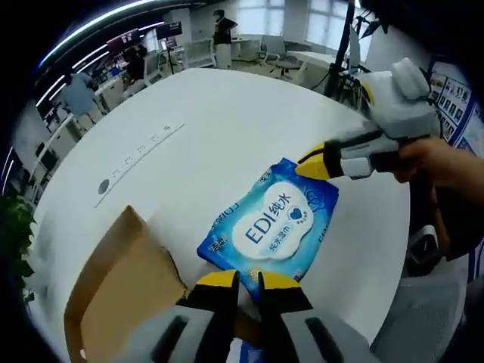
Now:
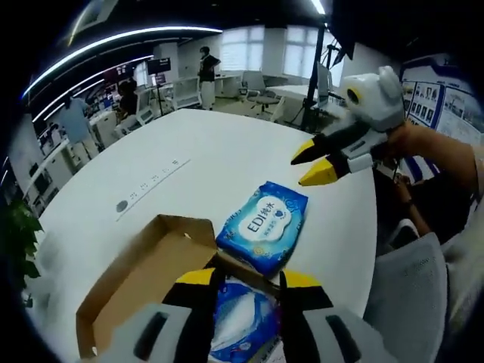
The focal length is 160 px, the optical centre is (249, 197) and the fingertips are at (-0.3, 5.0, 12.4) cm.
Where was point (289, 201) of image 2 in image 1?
[312, 193]
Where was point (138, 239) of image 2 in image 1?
[108, 235]
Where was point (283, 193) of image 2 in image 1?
[305, 180]
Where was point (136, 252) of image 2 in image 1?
[108, 251]
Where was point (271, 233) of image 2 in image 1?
[281, 247]
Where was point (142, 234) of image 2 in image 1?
[112, 229]
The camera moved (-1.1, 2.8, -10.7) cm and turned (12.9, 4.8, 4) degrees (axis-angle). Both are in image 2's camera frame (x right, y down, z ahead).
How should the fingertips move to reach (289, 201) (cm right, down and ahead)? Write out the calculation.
In image 1: (312, 193)
Lens distortion: small
Corrected for the turn = (312, 193) rotated by (-12.9, -4.8, -4) degrees = (299, 225)
Shift in y = 225 − 201 = 24 px
Pixels from centre = 225 − 197 = 28 px
Depth = (focal length × move down − pixels from centre × move ahead) / shift = (160 × 2.8 − 28 × (-10.7)) / 24 = (448 − (-299.6)) / 24 = 747.6 / 24 = 31.2 cm
Right of the camera ≈ 8.0 cm
Down from the camera ≈ 0.9 cm
Offset = (right, down, depth) − fingertips = (8.0, 0.9, 31.2) − (-0.3, 5.0, 12.4) = (8.3, -4.1, 18.8) cm
Is that point where the fingertips would close? no
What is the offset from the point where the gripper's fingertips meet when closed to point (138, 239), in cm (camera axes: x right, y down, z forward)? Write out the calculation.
In image 1: (108, 235)
Lens distortion: too large to triangulate
Estimated depth ≈ 22.5 cm
Right of the camera ≈ -19.7 cm
Down from the camera ≈ 7.5 cm
Offset = (right, down, depth) − fingertips = (-19.7, 7.5, 22.5) − (-0.3, 5.0, 12.4) = (-19.4, 2.5, 10.1) cm
Is that point where the fingertips would close? no
